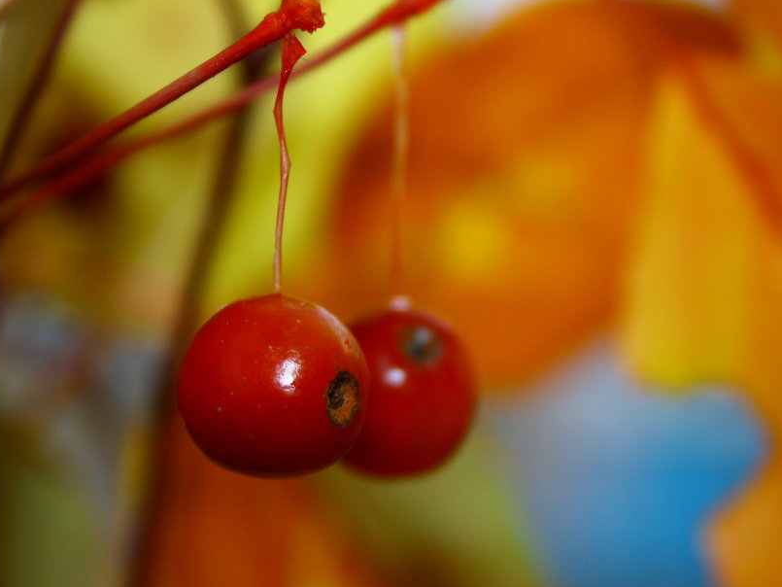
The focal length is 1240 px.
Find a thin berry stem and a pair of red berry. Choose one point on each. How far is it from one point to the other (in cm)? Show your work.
Thin berry stem: pixel (103, 162), depth ≈ 7.4 cm
Pair of red berry: pixel (323, 389), depth ≈ 6.3 cm
Offset across the image ≈ 1.9 cm
Depth offset = 7.4 - 6.3 = 1.1 cm
Total distance = √(offset across the image² + depth offset²) = √(1.9² + 1.1²) = 2.2 cm
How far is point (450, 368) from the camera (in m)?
0.08
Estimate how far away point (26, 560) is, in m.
0.11
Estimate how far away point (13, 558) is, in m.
0.11
